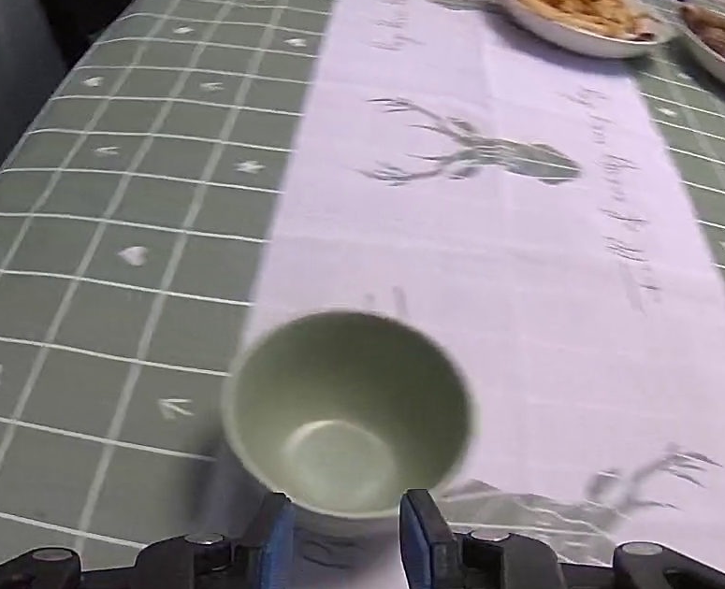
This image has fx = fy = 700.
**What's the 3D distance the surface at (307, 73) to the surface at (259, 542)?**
About 48.4cm, straight-line.

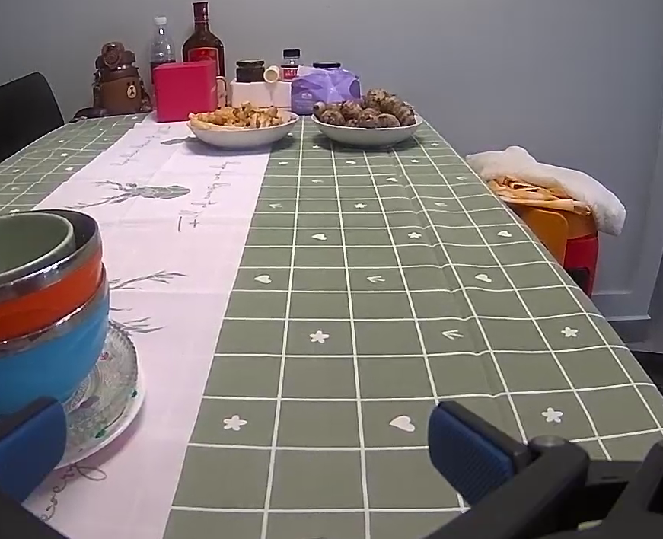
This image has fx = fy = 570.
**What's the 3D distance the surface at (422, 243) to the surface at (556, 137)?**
About 107.1cm, straight-line.

